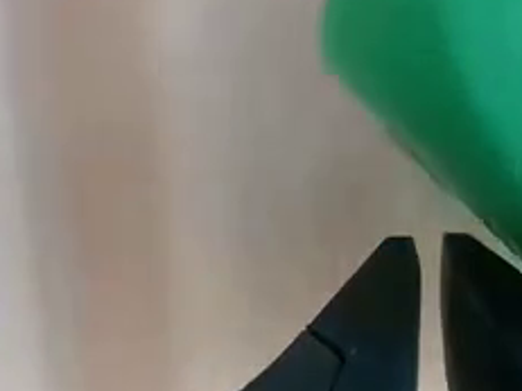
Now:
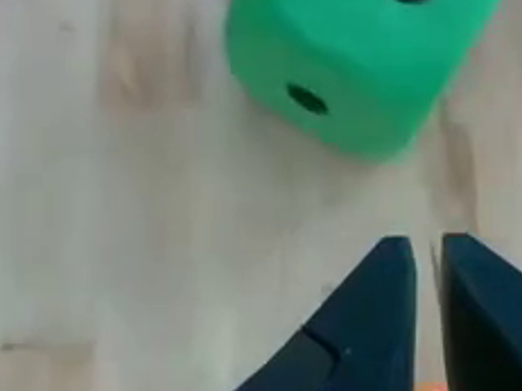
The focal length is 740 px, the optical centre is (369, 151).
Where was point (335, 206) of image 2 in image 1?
out of view
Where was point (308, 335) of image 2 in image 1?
on the gripper
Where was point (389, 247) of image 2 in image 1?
on the gripper
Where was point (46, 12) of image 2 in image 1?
out of view
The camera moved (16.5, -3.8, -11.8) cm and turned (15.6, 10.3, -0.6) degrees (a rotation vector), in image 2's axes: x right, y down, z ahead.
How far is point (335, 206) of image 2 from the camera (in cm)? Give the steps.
Match in image 1: out of view, so can't triangulate
Estimated depth ≈ 30.0 cm
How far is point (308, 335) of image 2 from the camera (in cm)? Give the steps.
Match in image 1: it moves with the camera, so can't triangulate
Estimated depth ≈ 7.4 cm
